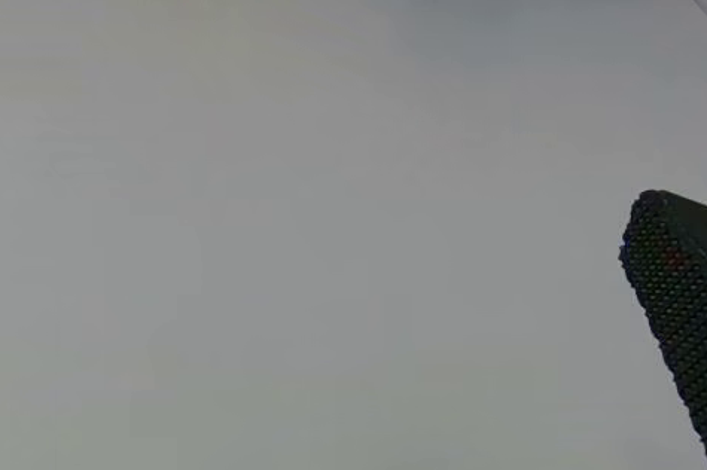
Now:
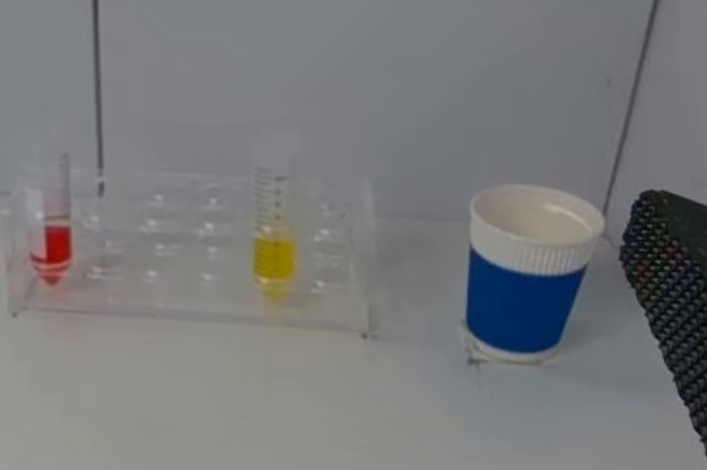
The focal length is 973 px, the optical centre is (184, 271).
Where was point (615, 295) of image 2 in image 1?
out of view
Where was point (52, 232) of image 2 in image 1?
out of view
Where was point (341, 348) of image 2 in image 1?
out of view
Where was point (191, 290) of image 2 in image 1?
out of view
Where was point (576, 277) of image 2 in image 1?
out of view
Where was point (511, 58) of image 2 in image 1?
out of view
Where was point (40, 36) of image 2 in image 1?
out of view
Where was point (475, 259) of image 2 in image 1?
out of view
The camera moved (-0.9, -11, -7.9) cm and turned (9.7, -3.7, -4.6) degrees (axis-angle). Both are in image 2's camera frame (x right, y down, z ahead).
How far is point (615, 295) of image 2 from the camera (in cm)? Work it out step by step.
Match in image 1: out of view, so can't triangulate
Depth: about 66.7 cm
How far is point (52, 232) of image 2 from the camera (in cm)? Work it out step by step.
Match in image 1: out of view, so can't triangulate
Depth: about 62.5 cm
